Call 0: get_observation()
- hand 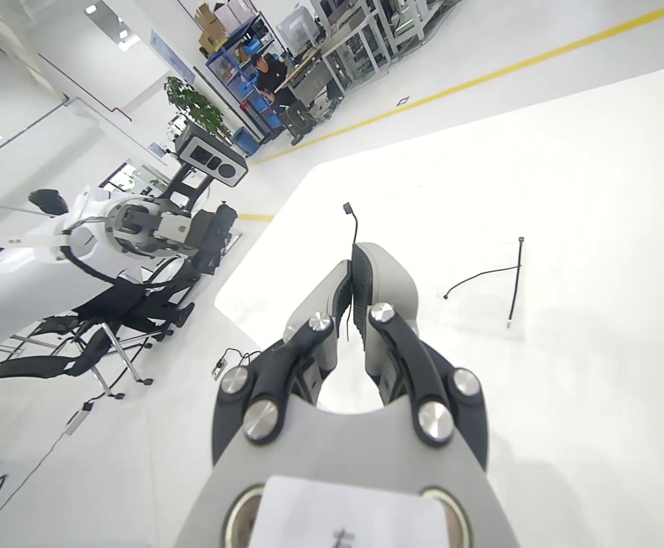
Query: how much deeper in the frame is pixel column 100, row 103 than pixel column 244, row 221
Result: It's 5.5ft farther away.
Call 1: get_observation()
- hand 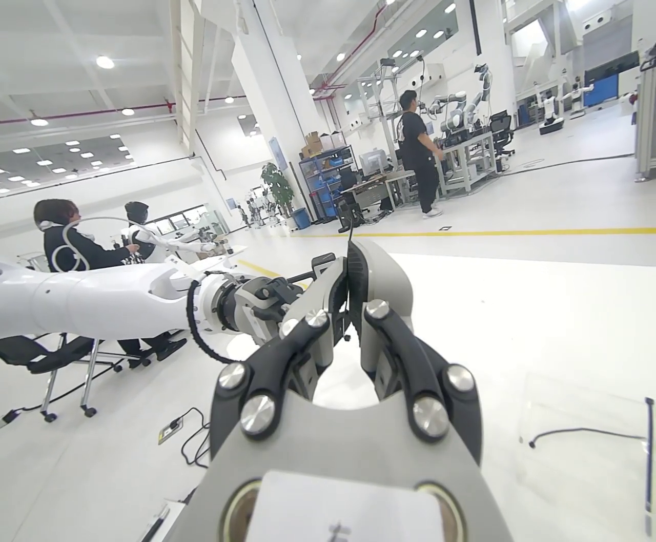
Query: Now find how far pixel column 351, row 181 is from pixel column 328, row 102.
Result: They're about 12.0ft apart.
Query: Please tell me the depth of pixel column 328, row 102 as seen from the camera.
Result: Looks like 21.6ft.
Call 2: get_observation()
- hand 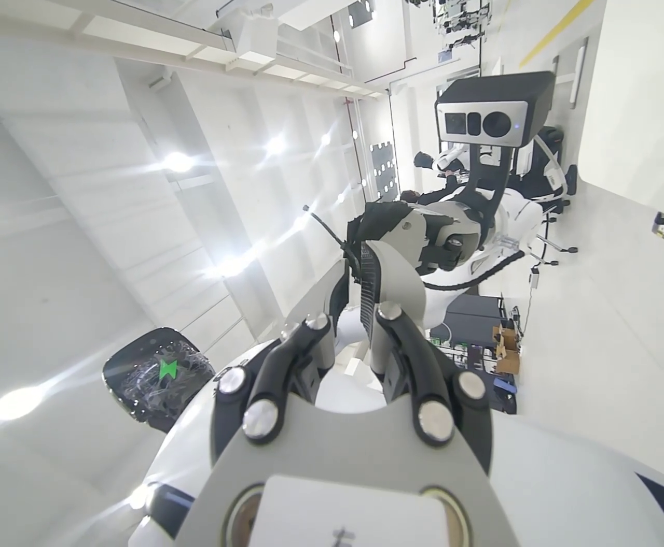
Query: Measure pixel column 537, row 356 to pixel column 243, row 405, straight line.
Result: About 12.8ft.
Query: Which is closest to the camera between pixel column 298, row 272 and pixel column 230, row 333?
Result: Pixel column 230, row 333.
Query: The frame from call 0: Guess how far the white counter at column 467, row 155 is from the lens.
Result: Roughly 1.4ft.
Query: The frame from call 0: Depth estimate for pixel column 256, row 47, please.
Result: 12.3ft or so.
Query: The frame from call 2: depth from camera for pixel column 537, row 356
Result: It's roughly 9.6ft from the lens.
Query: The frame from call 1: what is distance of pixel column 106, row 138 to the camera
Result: That's 17.5ft.
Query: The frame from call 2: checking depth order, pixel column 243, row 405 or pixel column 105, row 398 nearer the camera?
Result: Should be pixel column 243, row 405.
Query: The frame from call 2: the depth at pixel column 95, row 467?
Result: The camera is 9.8ft from pixel column 95, row 467.
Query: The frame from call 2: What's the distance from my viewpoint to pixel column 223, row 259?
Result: Approximately 16.1ft.
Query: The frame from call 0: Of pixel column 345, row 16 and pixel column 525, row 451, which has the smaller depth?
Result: I'd say pixel column 525, row 451.
